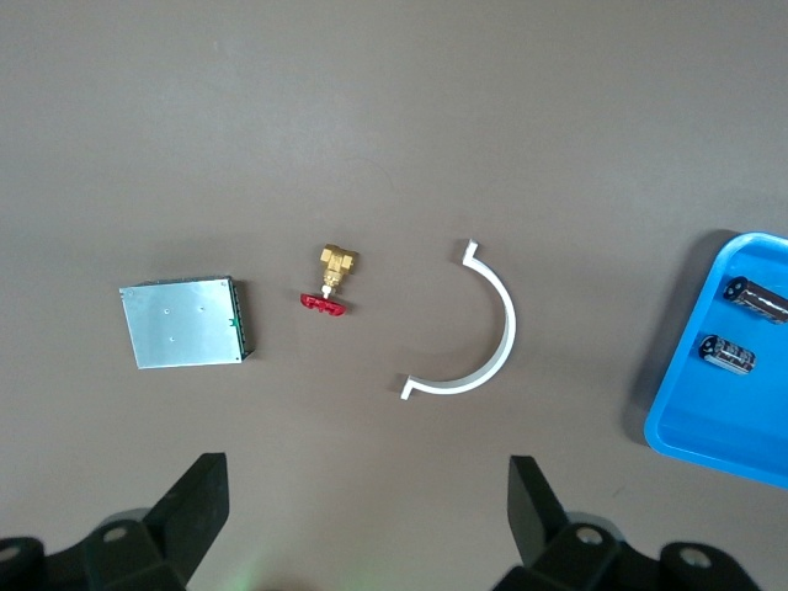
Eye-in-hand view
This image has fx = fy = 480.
(1) If a wipe transition reveals the image starting from the left edge, is the gripper revealed after or before the white curved clamp?
Solution: before
(2) Which side, right or left, should the arm veer to avoid clipping the metal-cased module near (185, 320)?
Solution: right
(3) If a divider is placed between the white curved clamp and the metal-cased module, on which side of it in the image does the white curved clamp end up, left or right?
Solution: right
